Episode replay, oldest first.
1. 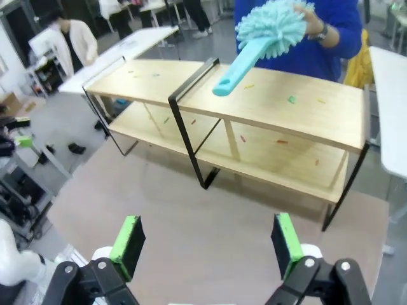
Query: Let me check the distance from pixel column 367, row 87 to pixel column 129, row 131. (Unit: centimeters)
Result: Somewhere around 73.3 cm.
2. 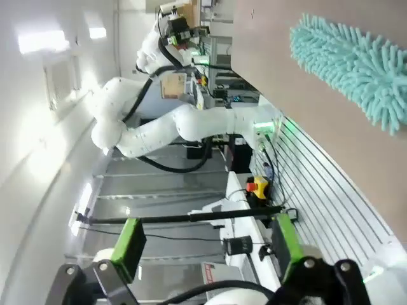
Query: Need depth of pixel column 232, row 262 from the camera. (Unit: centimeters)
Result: Somewhere near 121.9 cm.
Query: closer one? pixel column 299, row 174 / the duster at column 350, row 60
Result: It's the duster at column 350, row 60.
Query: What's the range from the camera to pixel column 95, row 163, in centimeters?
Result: 417.9 cm from the camera.
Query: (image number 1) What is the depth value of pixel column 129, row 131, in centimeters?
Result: Close to 78.5 cm.
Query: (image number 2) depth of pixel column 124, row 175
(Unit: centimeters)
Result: About 446.4 cm.
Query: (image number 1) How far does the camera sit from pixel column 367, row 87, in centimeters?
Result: Somewhere near 39.1 cm.
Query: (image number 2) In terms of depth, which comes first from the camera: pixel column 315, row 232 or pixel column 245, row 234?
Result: Pixel column 315, row 232 is the nearer one.
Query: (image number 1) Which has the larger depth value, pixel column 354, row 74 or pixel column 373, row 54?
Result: Pixel column 354, row 74 lies farther out.
